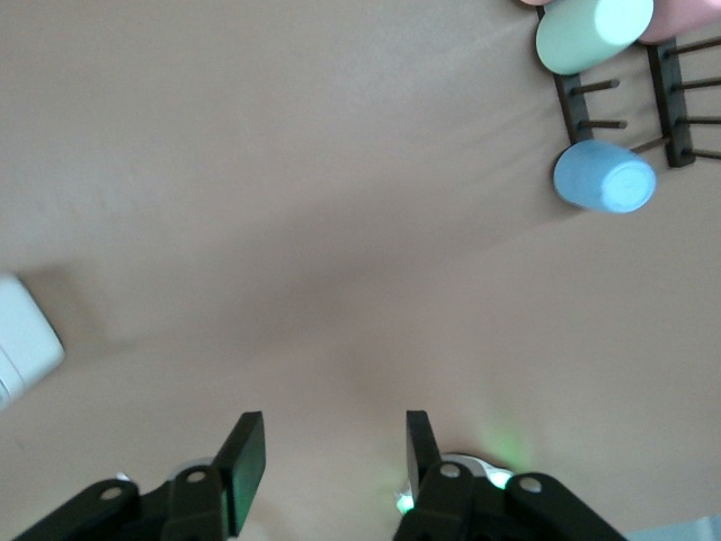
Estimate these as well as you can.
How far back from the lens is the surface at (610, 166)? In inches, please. 16.9 inches.
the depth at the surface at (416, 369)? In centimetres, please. 65.0 centimetres.
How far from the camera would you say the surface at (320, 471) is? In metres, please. 0.723 metres.
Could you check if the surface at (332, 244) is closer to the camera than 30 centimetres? No.
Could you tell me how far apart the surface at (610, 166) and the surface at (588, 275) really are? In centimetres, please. 20.5 centimetres.
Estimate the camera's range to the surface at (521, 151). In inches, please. 21.4 inches.
